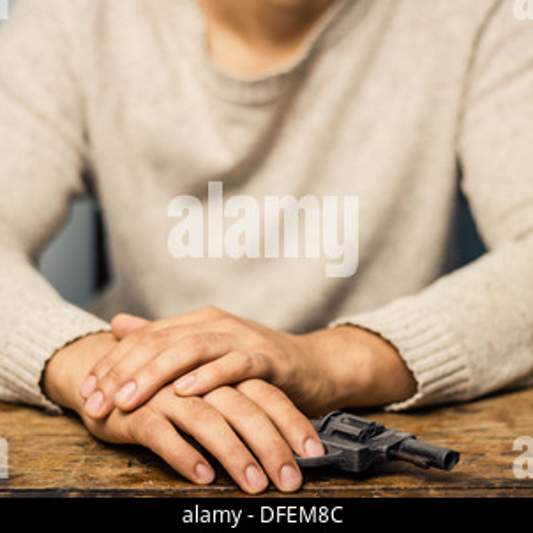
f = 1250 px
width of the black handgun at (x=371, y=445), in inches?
Around 1.3 inches.

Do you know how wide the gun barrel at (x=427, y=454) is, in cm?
Around 1.5 centimetres.

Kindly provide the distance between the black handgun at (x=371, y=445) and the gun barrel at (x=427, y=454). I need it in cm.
Around 4.0 centimetres.

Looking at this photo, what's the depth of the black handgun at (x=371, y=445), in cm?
Around 86.2 centimetres.

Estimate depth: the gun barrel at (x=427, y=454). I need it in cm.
Around 84.8 centimetres.

